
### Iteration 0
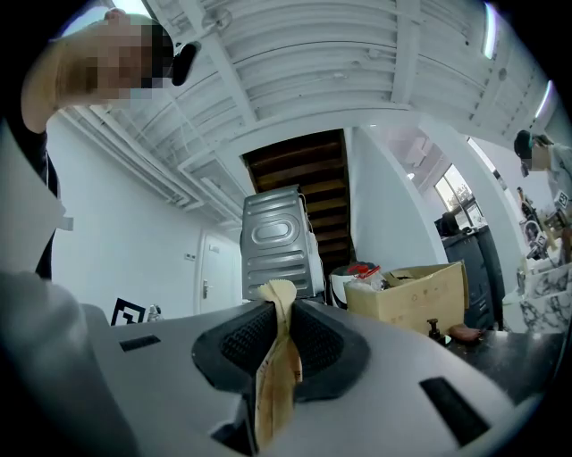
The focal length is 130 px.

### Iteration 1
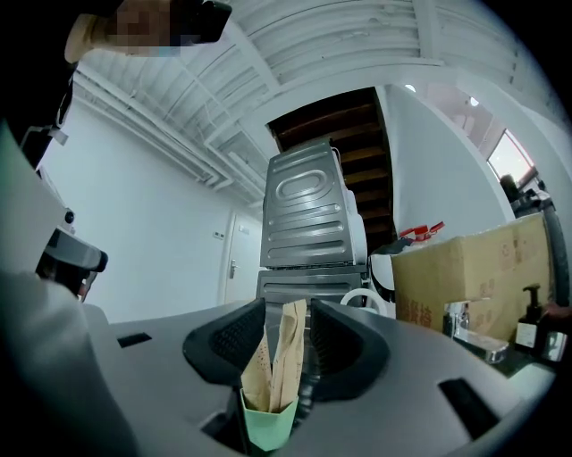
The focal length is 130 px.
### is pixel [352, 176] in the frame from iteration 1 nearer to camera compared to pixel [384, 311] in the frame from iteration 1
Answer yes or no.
no

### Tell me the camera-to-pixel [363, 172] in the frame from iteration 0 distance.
Roughly 1.41m from the viewpoint.

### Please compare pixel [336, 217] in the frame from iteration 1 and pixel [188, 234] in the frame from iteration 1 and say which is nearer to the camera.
It's pixel [336, 217] in the frame from iteration 1.

